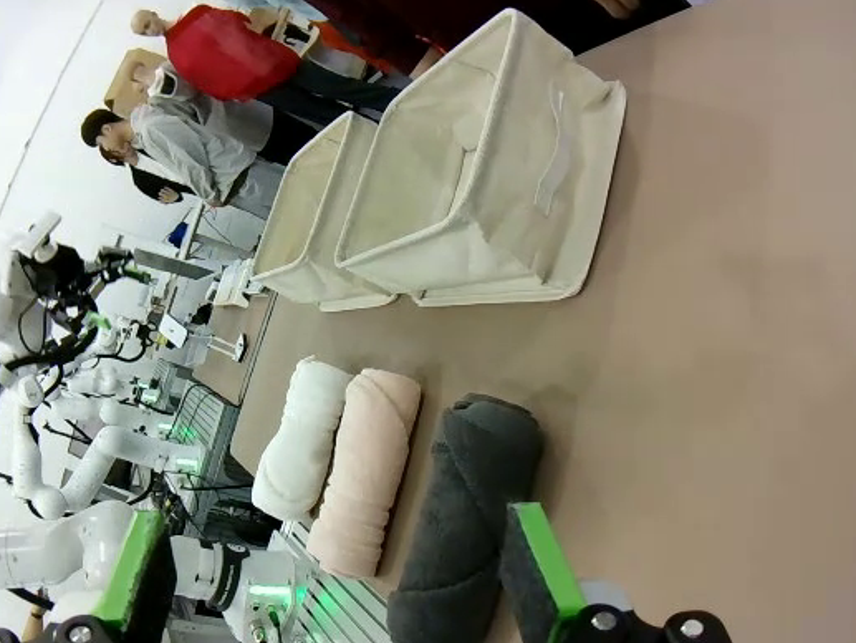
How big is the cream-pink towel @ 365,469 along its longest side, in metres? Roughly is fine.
0.21 m
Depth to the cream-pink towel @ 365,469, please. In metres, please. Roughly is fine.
0.59 m
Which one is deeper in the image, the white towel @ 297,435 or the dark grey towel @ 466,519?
the white towel
